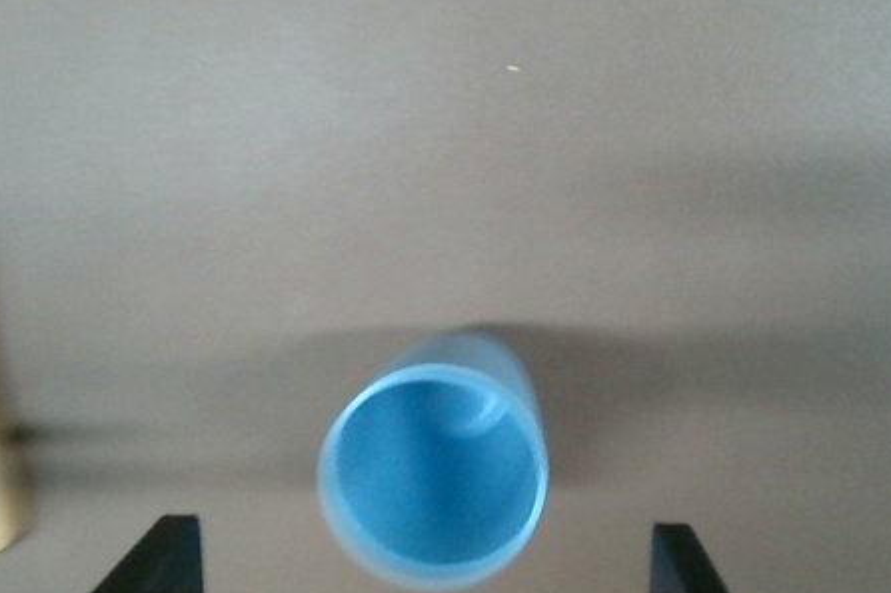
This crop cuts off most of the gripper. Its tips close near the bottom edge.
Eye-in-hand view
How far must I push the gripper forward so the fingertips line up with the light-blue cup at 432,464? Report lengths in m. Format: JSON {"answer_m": 0.180}
